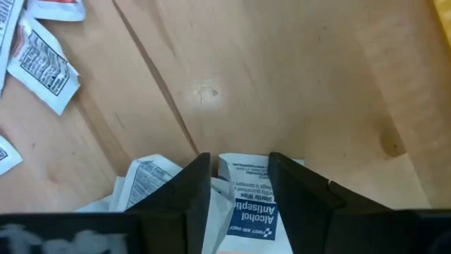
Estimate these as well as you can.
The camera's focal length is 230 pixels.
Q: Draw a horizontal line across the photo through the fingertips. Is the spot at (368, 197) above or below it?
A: Below.
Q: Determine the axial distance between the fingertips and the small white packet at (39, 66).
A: 19 mm.
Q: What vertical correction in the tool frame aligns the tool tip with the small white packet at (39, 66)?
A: Up: 44 mm.
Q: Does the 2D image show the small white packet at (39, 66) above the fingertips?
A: Yes.
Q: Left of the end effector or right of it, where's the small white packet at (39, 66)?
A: Left.
